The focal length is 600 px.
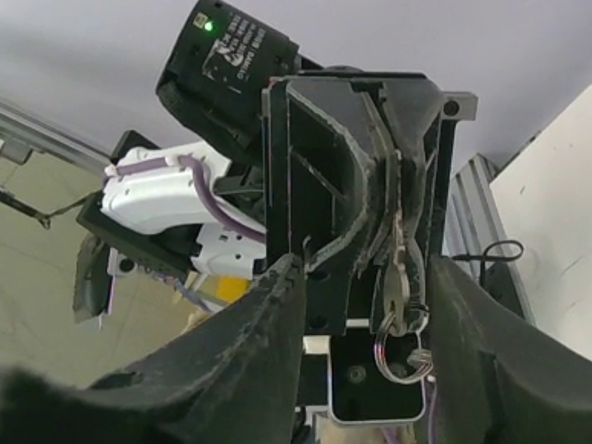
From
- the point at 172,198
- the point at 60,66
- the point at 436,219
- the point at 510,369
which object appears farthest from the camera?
the point at 60,66

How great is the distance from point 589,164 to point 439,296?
56.9cm

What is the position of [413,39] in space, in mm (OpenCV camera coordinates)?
(147, -229, 724)

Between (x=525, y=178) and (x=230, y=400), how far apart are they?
0.687 metres

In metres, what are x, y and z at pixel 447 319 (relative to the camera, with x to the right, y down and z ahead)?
(0.027, 0.017, 0.104)

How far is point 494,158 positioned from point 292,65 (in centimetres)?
61.4

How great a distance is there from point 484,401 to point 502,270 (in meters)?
0.615

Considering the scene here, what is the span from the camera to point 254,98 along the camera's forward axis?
285 millimetres

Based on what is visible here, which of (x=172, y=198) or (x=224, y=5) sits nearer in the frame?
(x=224, y=5)

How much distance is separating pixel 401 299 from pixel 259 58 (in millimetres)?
177

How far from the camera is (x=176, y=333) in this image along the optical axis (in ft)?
10.133

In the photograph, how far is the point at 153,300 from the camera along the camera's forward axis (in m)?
3.125

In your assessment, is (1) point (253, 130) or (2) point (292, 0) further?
(2) point (292, 0)

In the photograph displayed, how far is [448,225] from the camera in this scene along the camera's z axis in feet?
2.653

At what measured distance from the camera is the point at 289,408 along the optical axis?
11.4cm

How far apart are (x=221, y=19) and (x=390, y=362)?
17.5 centimetres

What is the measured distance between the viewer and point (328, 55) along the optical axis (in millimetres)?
746

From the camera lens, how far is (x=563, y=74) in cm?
74.2

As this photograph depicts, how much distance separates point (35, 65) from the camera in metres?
0.776

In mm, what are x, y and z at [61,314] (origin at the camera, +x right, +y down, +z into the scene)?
(-1038, 411, 2833)

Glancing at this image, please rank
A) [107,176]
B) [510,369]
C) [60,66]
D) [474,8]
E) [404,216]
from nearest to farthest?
[510,369], [404,216], [107,176], [474,8], [60,66]

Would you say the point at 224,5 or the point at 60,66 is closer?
the point at 224,5

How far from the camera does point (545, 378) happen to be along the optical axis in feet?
0.230
